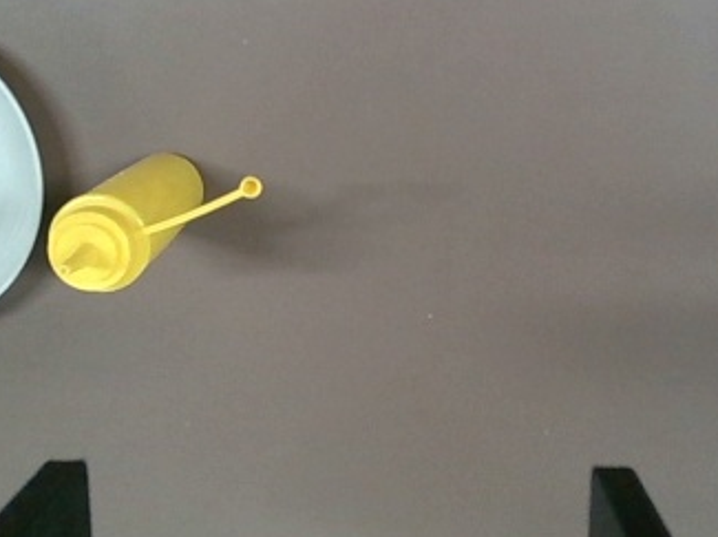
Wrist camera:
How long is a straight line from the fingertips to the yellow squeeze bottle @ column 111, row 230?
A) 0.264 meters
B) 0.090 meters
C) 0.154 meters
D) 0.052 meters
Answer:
A
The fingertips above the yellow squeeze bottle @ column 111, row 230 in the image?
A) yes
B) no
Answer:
B
